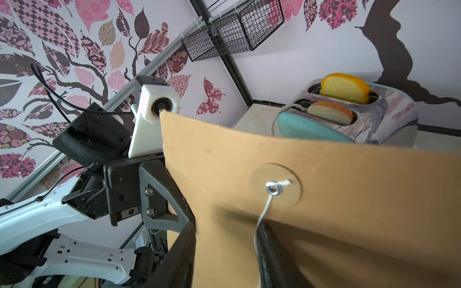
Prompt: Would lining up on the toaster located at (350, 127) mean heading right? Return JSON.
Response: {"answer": true}

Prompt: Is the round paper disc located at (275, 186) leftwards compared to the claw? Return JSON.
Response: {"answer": false}

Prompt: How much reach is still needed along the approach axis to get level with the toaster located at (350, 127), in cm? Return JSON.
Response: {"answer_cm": 22.9}

